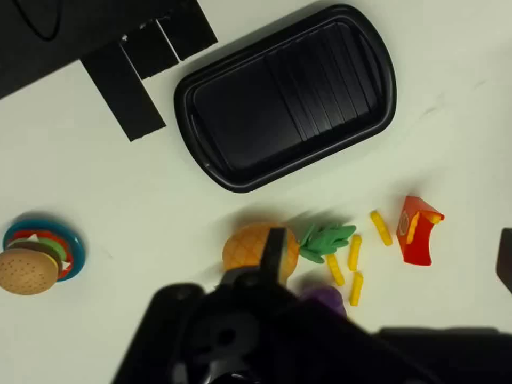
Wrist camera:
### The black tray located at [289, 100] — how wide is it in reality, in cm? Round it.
I'd say 15 centimeters.

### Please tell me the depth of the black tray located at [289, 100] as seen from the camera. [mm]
475 millimeters from the camera.

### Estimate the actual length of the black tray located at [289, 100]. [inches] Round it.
Maybe 10 inches.

